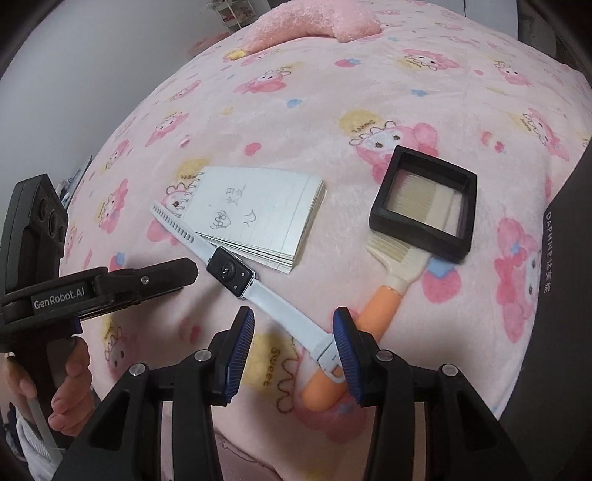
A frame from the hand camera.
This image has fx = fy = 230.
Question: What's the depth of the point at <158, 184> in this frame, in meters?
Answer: I'd say 0.229 meters.

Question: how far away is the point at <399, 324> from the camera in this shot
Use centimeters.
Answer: About 12.0 centimeters from the camera.

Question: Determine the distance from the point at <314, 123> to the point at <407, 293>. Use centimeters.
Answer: I'd say 17.7 centimeters.

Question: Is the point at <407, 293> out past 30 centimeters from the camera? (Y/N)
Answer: N

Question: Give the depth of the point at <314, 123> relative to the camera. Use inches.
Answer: It's about 7.8 inches away.

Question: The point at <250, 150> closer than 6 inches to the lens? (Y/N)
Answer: N

